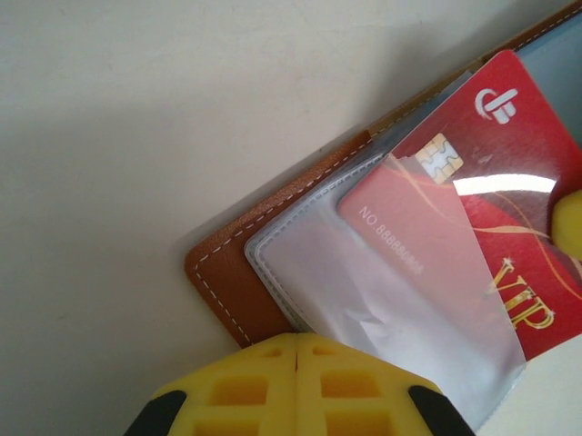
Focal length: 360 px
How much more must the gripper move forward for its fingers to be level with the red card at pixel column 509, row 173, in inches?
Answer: About 0.6 inches, forward only.
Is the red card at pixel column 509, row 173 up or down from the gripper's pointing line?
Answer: In the end effector's frame, pointing straight at the red card at pixel column 509, row 173 requires the gripper to move up.
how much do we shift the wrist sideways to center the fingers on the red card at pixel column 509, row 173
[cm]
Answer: Roughly 5.2 centimeters to the right for the red card at pixel column 509, row 173.
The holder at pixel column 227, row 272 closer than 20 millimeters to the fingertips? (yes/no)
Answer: no
